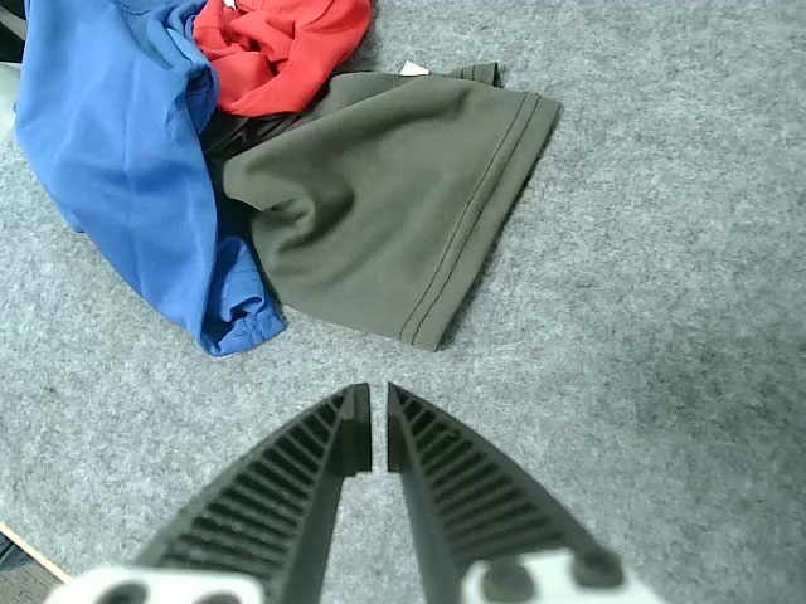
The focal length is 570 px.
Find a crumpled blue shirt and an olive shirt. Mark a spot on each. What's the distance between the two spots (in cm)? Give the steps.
Crumpled blue shirt: pixel (115, 151), depth ≈ 28.0 cm
Olive shirt: pixel (379, 213), depth ≈ 29.4 cm
Gap in the image plane ≈ 13.2 cm
Depth gap = 29.4 − 28.0 = 1.4 cm
Straight-line distance = √(gap in the image plane² + depth gap²) = √(13.2² + 1.4²) = 13.3 cm
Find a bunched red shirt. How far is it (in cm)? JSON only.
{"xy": [283, 45], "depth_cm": 30.6}
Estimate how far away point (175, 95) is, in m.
0.265
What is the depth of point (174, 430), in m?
0.306
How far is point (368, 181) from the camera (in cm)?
29.9
